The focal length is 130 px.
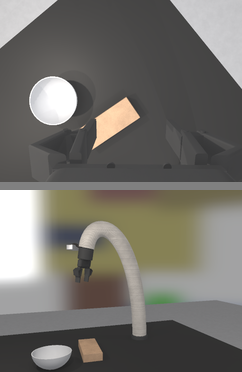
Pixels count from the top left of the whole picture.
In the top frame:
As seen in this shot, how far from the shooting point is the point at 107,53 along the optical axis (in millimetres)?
481

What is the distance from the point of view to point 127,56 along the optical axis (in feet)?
1.566

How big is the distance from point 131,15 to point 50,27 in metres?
0.302

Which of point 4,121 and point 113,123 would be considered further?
point 4,121

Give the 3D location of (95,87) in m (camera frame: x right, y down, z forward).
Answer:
(-0.095, -0.015, 0.484)

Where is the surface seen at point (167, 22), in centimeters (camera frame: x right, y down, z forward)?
(16.5, -24.6, 47.0)

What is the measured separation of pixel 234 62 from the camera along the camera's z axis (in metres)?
1.105

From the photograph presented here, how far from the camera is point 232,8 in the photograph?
110.4 centimetres

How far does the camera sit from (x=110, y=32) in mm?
480

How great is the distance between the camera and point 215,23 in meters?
1.111

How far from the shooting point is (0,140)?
1.648ft

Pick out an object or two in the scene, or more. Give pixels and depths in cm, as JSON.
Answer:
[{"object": "box", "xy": [114, 120], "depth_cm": 44.5}, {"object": "bowl", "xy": [53, 100], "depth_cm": 48.7}]

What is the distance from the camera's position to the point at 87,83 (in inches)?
19.09

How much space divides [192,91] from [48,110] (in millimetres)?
521

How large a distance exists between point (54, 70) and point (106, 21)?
26.4 cm

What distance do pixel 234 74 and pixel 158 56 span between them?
1.035 metres
